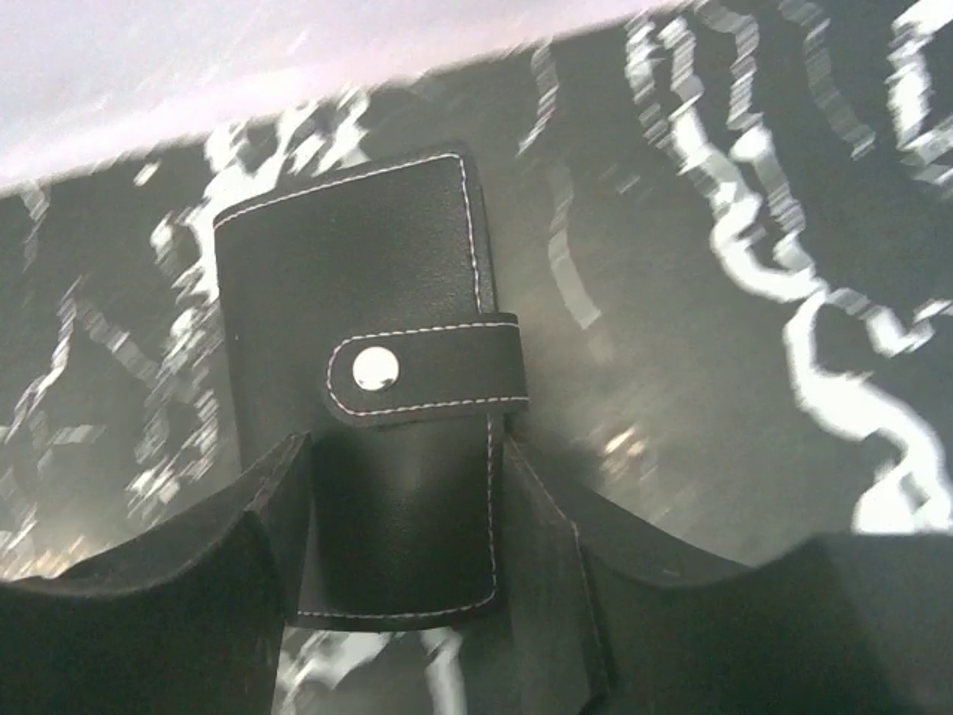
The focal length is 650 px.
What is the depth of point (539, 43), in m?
0.18
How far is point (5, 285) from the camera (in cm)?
19.8
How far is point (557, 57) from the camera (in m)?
0.18
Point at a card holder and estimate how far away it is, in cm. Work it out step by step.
Position in the image: (377, 285)
Edge pixels: (348, 168), (412, 621)
Size in the image = sqrt((412 - 348)**2 + (621 - 168)**2) = 457 px
True size ~ 10.1 cm
Depth = focal length * true size / size in the image = 650 * 10.1 / 457 = 14.4 cm
